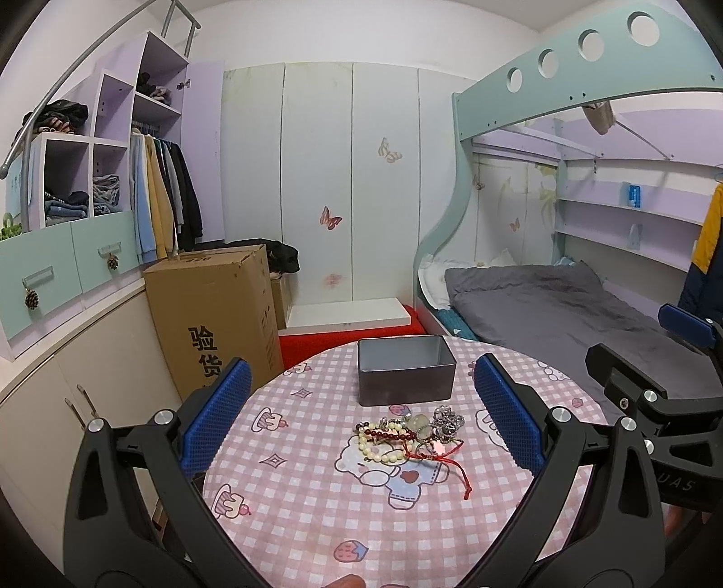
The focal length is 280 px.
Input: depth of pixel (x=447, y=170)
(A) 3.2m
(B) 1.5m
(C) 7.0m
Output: B
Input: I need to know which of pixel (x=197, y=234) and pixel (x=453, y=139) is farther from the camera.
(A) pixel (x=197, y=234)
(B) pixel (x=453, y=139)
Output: B
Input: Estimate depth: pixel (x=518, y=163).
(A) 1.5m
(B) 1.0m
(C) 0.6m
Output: A
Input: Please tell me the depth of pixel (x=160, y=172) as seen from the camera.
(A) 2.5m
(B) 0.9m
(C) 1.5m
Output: B
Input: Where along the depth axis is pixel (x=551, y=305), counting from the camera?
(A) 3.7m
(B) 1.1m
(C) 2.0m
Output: B
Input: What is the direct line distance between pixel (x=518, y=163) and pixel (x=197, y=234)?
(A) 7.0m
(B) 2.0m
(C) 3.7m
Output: B
